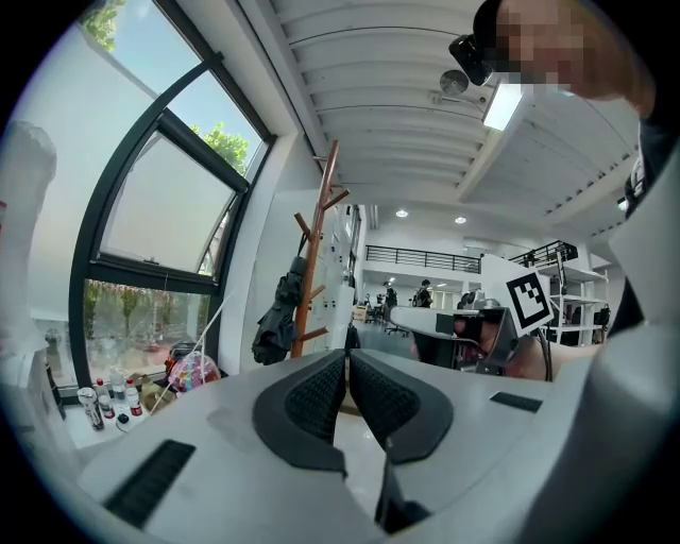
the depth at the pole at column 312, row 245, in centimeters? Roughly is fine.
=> Roughly 45 centimeters.
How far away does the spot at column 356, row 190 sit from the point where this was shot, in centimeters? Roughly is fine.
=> About 235 centimeters from the camera.
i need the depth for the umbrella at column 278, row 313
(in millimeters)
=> Estimated at 319 millimeters.
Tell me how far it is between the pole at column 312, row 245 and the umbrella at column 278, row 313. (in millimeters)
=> ~216 millimeters
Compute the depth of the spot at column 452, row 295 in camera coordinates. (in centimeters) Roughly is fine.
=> It's about 463 centimeters away.
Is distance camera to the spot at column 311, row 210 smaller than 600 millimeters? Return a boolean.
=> false
